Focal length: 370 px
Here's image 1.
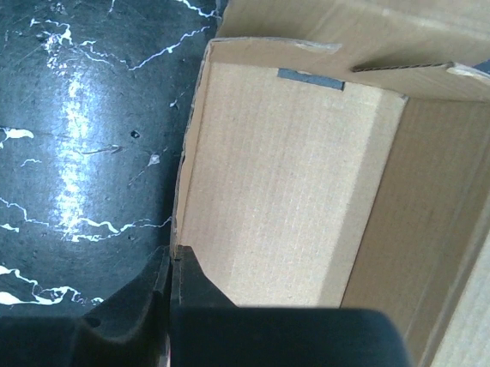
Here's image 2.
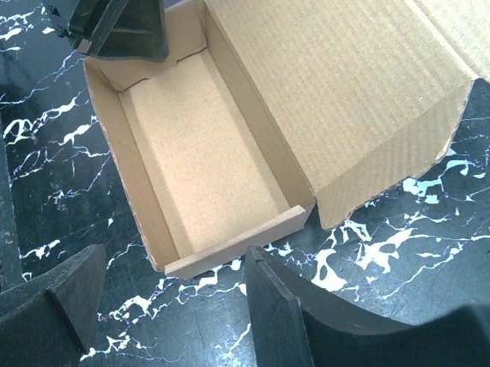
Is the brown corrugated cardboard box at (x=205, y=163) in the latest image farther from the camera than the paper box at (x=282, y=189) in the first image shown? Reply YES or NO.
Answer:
YES
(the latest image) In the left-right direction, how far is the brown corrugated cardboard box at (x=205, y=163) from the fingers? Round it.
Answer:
2 centimeters right
